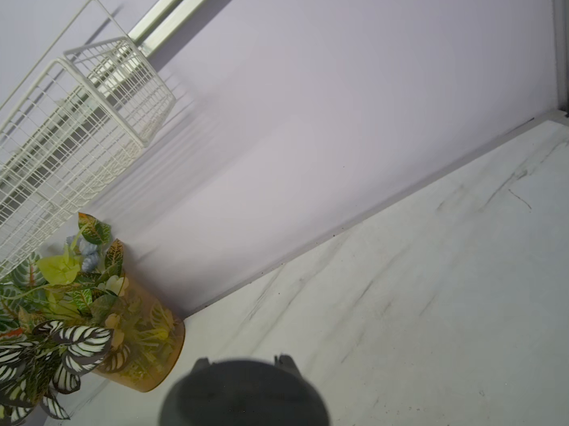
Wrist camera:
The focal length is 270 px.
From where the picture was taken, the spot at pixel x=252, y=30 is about 33.6 centimeters away.
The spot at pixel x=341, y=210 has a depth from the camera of 50.7 centimeters.
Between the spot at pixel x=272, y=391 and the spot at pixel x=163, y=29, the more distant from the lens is the spot at pixel x=163, y=29.
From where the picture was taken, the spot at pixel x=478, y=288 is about 33.3 centimeters away.
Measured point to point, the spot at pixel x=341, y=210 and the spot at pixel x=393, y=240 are 10.7 centimeters apart.
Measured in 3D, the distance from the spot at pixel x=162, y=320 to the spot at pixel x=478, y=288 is 48.2 centimeters.
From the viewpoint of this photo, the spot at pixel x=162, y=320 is 48.7 centimeters away.
